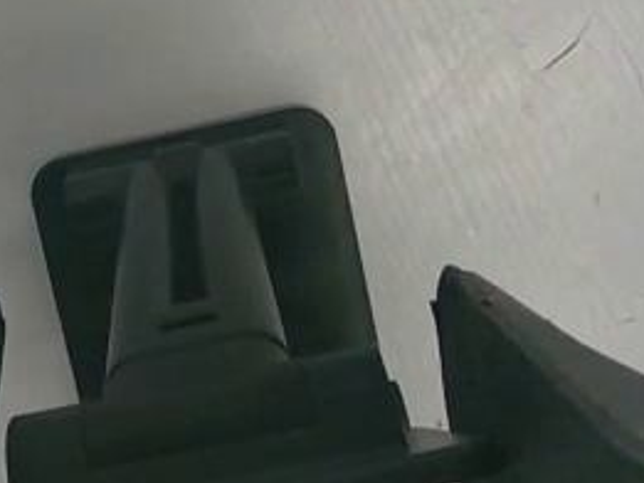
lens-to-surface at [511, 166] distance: 0.23 m
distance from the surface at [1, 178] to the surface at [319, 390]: 0.13 m
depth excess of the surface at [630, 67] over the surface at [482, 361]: 0.10 m
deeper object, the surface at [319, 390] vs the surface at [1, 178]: The surface at [1, 178]
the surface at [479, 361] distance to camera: 0.13 m
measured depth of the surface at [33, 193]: 0.21 m
